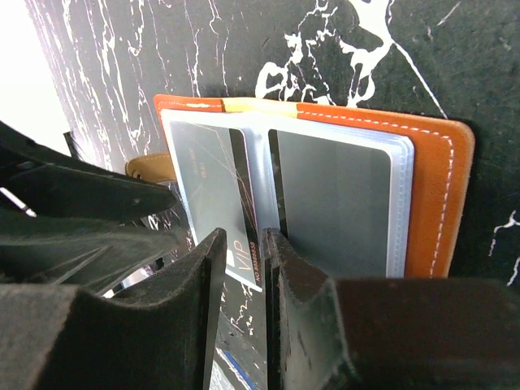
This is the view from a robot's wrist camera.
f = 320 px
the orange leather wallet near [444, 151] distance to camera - 8 cm
